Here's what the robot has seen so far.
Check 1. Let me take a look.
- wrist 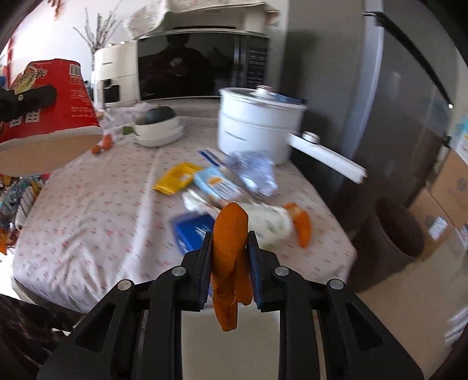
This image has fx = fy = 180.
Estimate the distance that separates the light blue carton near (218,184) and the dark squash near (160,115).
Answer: 33.4cm
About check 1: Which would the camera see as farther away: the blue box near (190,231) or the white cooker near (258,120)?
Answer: the white cooker
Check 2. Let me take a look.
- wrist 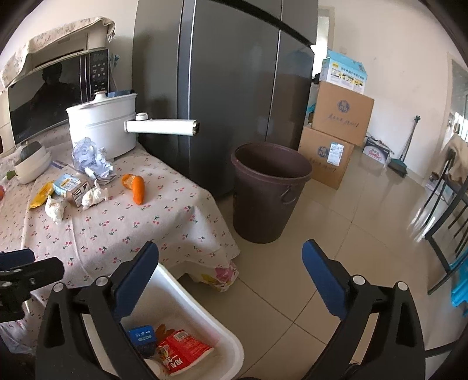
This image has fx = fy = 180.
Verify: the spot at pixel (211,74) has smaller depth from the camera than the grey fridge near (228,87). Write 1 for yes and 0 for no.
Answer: 1
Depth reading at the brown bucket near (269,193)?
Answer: 47.1cm
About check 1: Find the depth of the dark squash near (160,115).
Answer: 49.5cm
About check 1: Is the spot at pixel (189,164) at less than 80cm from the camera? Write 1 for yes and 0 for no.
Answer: 1
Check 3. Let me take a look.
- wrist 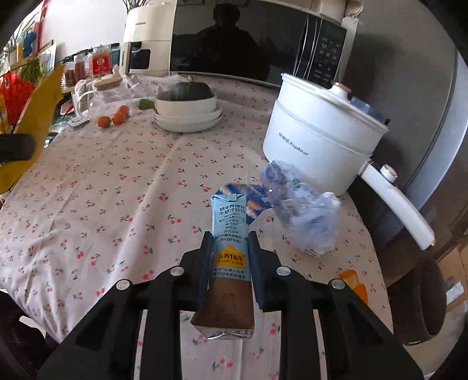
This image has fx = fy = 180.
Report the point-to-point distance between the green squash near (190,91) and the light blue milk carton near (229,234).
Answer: 36.8cm
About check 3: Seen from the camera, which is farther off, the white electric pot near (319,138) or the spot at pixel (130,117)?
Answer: the spot at pixel (130,117)
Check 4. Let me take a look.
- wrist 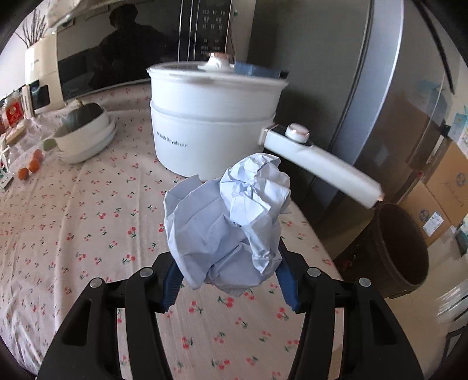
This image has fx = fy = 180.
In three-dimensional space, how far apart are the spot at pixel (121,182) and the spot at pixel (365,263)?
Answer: 54.8cm
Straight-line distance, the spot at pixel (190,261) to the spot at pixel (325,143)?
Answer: 36.7cm
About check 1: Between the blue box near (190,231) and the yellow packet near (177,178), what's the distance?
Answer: 17.5cm
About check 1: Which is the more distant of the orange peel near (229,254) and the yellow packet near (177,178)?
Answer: the yellow packet
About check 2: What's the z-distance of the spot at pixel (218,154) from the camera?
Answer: 63.8cm
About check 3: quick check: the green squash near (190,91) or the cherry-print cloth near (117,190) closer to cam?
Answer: the cherry-print cloth
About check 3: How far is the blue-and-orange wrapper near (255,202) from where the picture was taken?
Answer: 20.9cm
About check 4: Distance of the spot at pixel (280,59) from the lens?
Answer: 40.5cm
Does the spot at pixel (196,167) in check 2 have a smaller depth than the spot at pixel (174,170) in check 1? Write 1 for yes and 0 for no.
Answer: 0
